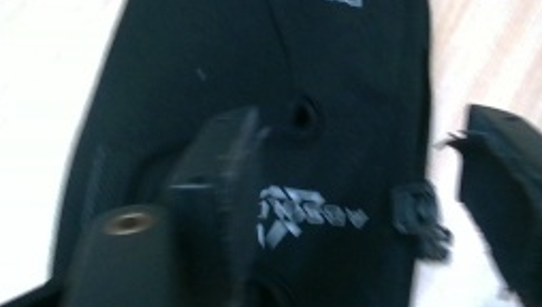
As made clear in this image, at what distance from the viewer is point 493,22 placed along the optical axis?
18.3cm

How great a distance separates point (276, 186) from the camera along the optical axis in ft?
0.472

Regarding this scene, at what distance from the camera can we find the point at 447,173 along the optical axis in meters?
0.159

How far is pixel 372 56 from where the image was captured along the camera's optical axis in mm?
168

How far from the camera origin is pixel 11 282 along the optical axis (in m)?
0.147

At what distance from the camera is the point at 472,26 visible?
18.2 cm

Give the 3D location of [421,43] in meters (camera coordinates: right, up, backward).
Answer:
(0.059, 0.043, -0.174)

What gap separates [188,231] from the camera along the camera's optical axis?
78 millimetres

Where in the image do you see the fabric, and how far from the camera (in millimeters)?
(304, 54), 166 millimeters

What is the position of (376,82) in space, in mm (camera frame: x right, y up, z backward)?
(38, 26, -164)

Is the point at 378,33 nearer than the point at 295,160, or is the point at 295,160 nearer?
the point at 295,160

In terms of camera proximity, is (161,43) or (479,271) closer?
(479,271)

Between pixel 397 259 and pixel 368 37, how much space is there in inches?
3.25

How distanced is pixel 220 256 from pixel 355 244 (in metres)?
0.071

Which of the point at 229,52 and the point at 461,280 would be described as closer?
the point at 461,280

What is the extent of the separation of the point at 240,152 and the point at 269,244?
5.6 cm

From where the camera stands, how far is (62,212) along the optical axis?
0.150 metres

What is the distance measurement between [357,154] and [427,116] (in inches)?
1.38
